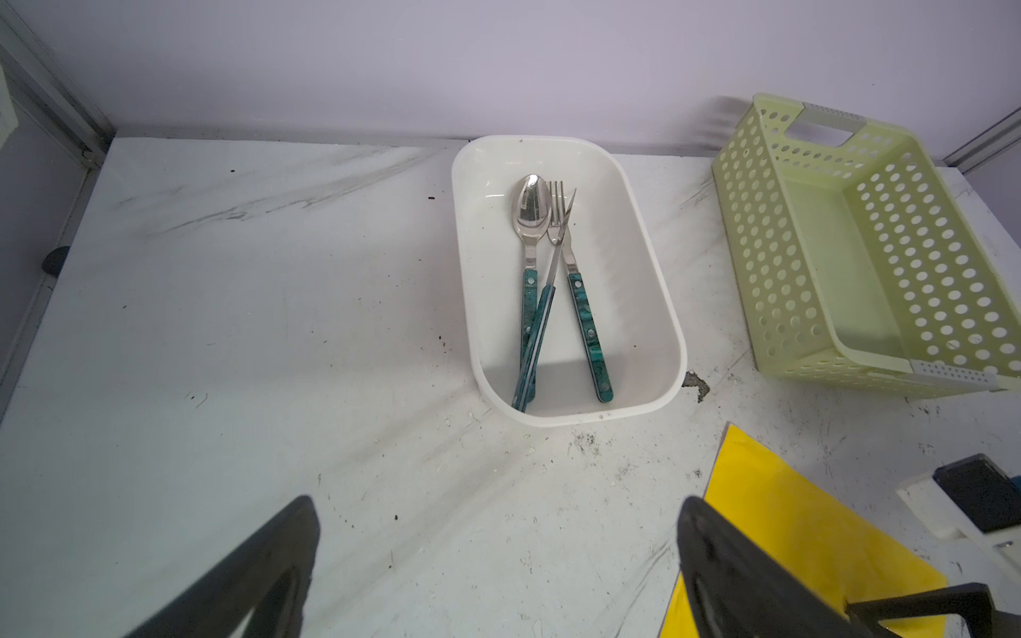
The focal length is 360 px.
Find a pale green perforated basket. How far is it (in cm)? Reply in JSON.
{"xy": [862, 248], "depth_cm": 44.1}
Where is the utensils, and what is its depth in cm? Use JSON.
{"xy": [551, 277], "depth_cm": 34.7}
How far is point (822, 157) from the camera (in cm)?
44.2
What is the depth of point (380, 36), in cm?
33.5
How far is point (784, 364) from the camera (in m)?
0.320
